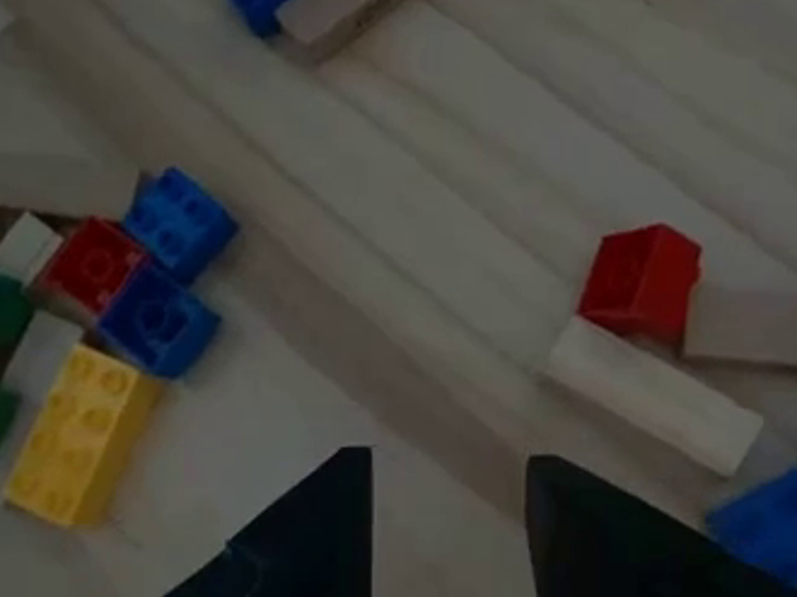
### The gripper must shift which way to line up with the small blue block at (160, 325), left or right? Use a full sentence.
Aligning the TCP with the small blue block at (160, 325) requires a shift to the left.

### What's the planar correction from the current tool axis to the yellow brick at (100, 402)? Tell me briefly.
Move 11.8 centimetres to the left and 6.8 centimetres down.

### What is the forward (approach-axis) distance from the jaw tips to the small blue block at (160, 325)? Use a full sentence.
The approach depth from the fingertips to the small blue block at (160, 325) is about 19.1 centimetres.

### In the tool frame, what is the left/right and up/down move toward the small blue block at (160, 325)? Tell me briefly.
Shift 9.7 centimetres to the left and 4.4 centimetres down.

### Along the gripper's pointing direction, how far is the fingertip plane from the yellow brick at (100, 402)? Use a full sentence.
The remaining forward travel before the fingers are even with the yellow brick at (100, 402) is 17.3 centimetres.

